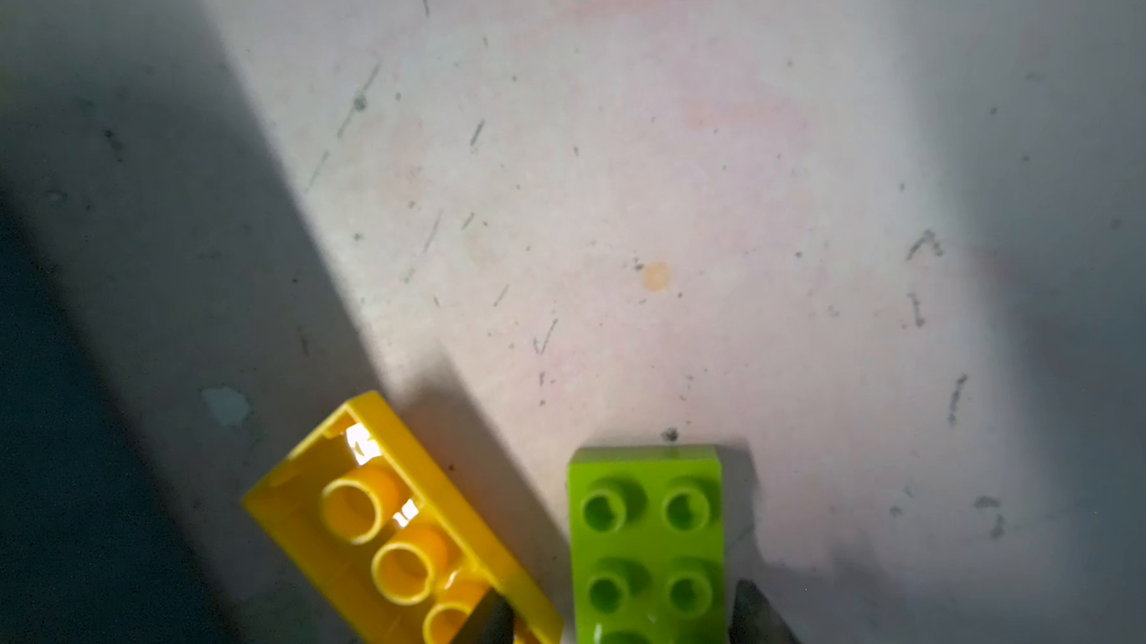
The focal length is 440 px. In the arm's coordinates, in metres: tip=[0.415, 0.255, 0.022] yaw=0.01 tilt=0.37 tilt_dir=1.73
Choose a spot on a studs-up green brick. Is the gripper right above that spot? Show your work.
Studs-up green brick: at (646, 493)
Spot straight below the gripper: (609, 606)
Gap right in the picture ≈ 0.008 m
Gap up in the picture ≈ 0.027 m
Picture right, in the arm's axes = (cos(yaw), sin(yaw)) = (cos(0.01), sin(0.01)) = (1.000, 0.010)
Picture up, in the arm's axes = (-sin(yaw), cos(yaw)) = (-0.010, 1.000)
Move = gap right · picture right + gap up · picture up = 0.008 · (1.000, 0.010) + 0.027 · (-0.010, 1.000) = (0.008, 0.027) m
New position = tip + move = (0.415, 0.255) + (0.008, 0.027) = (0.423, 0.282) m
Length of the move = √(0.008² + 0.027²) = 0.028 m
Lined up (within 0.02 m)? 0.028 ≥ 0.02, so no
